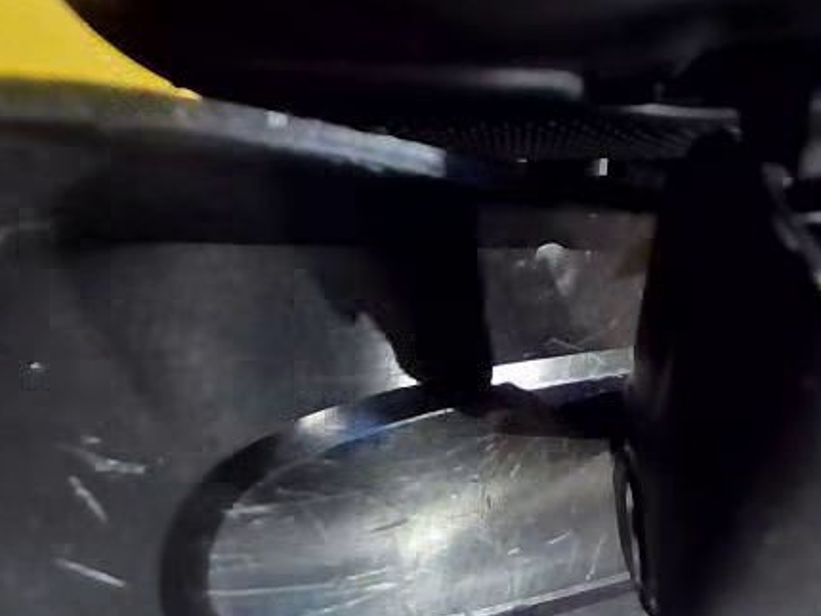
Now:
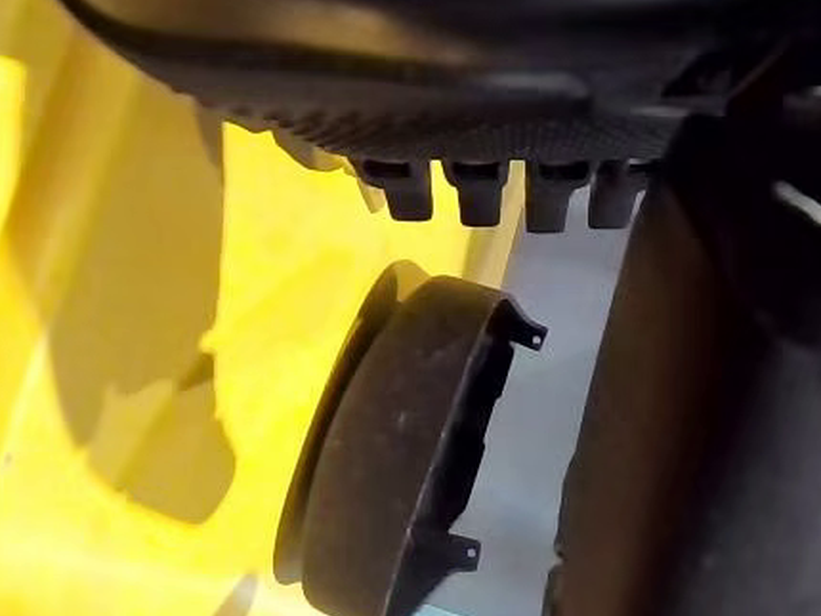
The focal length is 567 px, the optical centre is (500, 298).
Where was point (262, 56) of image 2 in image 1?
on the gripper
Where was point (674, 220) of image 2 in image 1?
on the gripper
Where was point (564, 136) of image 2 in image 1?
on the gripper
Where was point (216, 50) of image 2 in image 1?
on the gripper
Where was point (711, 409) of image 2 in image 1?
on the gripper
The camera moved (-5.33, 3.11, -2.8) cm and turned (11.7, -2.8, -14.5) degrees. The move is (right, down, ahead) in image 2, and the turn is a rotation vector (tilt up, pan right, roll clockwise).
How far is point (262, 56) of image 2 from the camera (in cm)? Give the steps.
In image 1: it moves with the camera, so can't triangulate
Estimated depth ≈ 5.0 cm
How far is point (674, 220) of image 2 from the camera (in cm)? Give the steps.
In image 1: it moves with the camera, so can't triangulate
Estimated depth ≈ 5.5 cm
